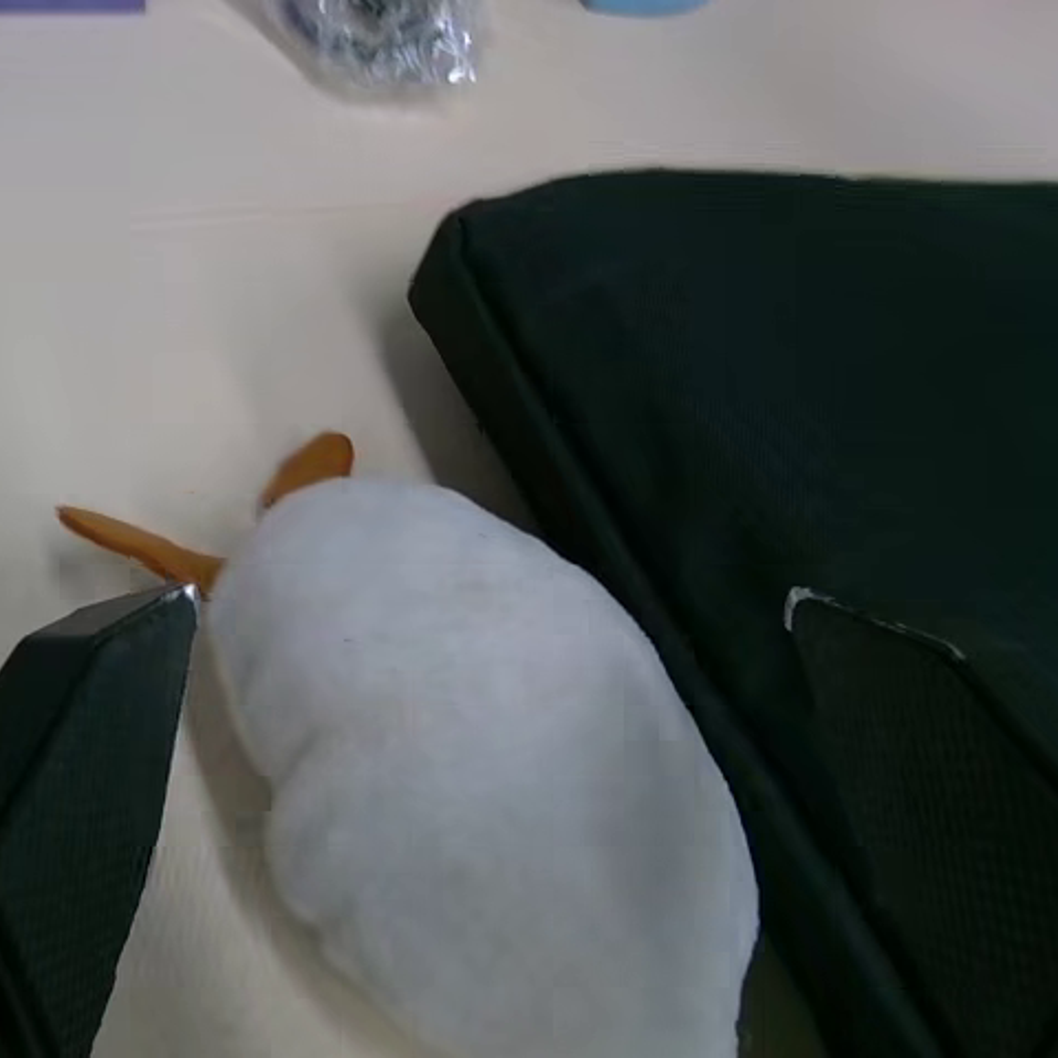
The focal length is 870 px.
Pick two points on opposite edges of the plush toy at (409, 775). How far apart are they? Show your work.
True span ≈ 6.3 cm
Edges: (267, 858), (647, 639)
Span in the image = sqrt((647 - 267)^2 + (858 - 639)^2) = 439 px
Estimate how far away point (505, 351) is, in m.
0.17
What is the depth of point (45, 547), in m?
0.16
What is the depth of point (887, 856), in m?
0.08
